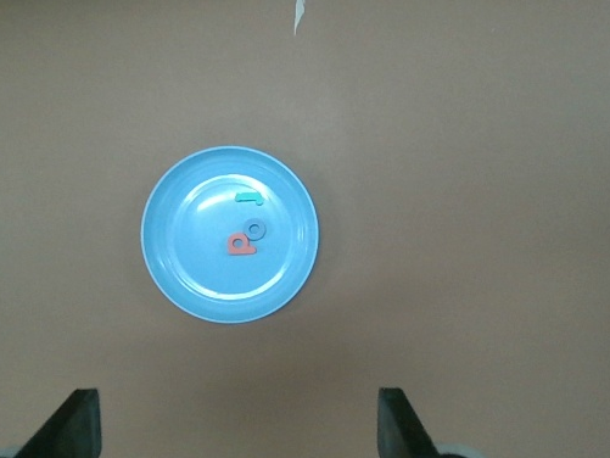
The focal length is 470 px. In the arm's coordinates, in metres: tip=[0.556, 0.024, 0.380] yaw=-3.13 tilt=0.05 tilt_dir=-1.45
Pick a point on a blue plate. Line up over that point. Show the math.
Blue plate: at (230, 221)
Going straight down, the gripper lands at: (263, 260)
Error right in the image ≈ -0.037 m
Error up in the image ≈ 0.045 m
Image right, in the arm's axes = (cos(yaw), sin(yaw)) = (cos(-3.13), sin(-3.13)) = (-1.000, -0.012)
Image up, in the arm's axes = (-sin(yaw), cos(yaw)) = (0.012, -1.000)
Move = error right × image right + error up × image up = -0.037 × (-1.000, -0.012) + 0.045 × (0.012, -1.000) = (0.038, -0.045) m
Target = tip + move = (0.556, 0.024) + (0.038, -0.045) = (0.594, -0.021) m
Length of the move = √(0.038² + (-0.045)²) = 0.059 m
Already lined up (within 0.02 m)? 0.059 ≥ 0.02, so no
